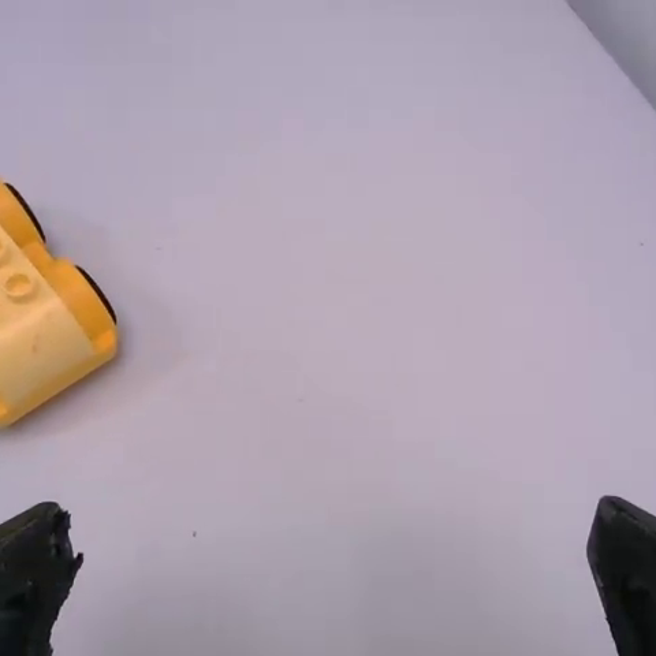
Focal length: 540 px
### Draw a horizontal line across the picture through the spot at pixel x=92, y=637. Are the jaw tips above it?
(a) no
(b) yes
(b) yes

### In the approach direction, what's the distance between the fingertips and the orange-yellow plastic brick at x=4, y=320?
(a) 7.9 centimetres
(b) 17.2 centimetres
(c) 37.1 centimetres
(a) 7.9 centimetres

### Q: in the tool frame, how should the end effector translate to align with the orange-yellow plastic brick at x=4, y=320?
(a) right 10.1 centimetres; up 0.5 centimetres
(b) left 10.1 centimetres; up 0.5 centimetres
(b) left 10.1 centimetres; up 0.5 centimetres

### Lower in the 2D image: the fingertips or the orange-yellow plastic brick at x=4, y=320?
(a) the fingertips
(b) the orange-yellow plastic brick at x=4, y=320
(a) the fingertips

